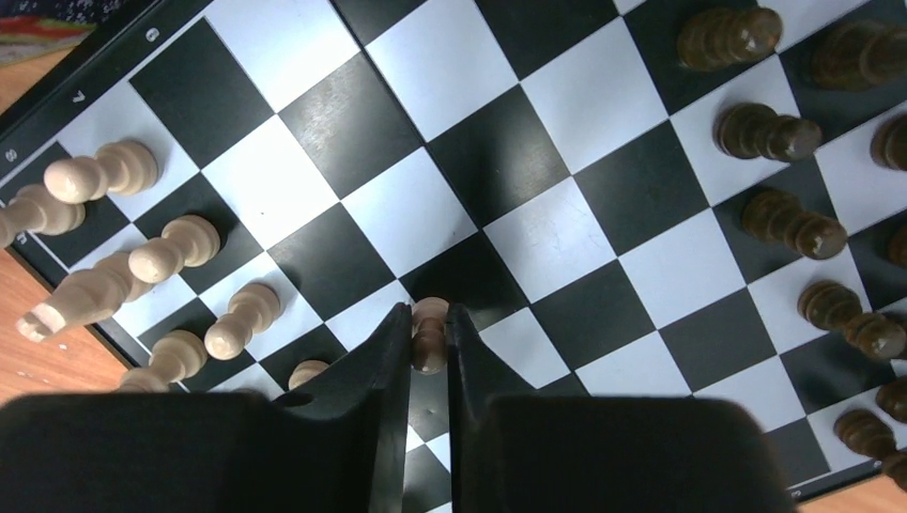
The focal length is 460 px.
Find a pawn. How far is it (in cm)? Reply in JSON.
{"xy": [187, 245], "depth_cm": 13.8}
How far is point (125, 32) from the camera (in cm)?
13.0
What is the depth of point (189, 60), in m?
0.132
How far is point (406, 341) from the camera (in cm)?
11.4
